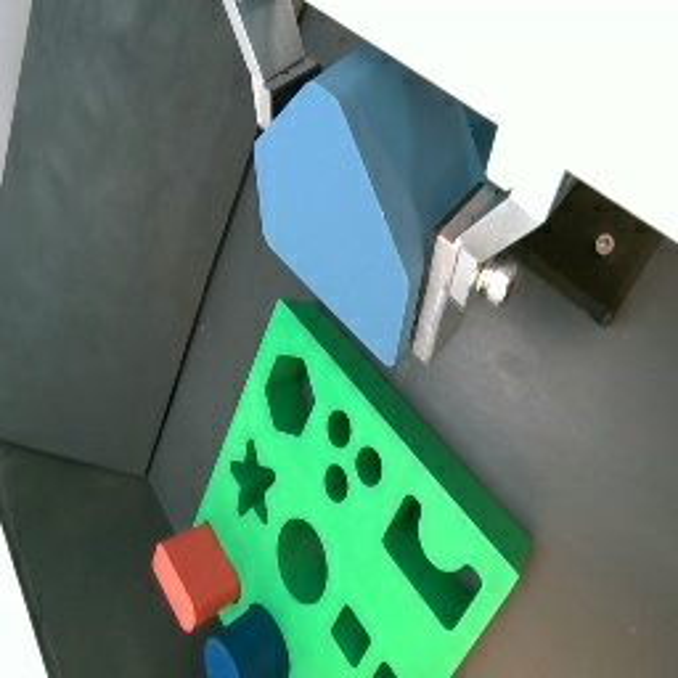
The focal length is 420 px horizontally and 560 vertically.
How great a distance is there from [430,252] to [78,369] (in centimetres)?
48.6

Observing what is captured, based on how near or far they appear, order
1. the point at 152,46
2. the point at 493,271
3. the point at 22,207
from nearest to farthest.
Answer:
the point at 493,271 < the point at 152,46 < the point at 22,207

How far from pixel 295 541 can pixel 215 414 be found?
0.156m

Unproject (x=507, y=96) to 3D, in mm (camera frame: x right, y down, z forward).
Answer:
(30, -31, 69)

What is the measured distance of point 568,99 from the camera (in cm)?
6.2

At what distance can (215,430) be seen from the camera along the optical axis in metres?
0.469

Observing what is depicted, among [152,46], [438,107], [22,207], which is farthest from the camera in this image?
[22,207]

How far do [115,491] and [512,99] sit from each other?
57.0cm

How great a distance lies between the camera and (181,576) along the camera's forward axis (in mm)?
351

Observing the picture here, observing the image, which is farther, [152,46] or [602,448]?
[152,46]

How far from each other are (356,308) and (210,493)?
1.027ft

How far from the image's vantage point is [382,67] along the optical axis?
12.0 centimetres

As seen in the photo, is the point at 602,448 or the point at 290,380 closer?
the point at 602,448

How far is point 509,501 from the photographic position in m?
0.292

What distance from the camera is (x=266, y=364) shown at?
356mm

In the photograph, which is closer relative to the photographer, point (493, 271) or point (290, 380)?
point (493, 271)

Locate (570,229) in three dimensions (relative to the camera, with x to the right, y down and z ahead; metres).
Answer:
(0.153, -0.054, 0.263)

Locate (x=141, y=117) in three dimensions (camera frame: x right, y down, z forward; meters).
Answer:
(-0.183, -0.163, 0.398)

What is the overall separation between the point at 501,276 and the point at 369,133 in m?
0.045

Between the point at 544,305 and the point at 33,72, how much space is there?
1.497ft

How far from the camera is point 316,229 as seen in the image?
13.8cm

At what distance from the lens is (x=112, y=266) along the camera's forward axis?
44.4 cm

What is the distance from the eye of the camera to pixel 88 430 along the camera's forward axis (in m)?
0.509
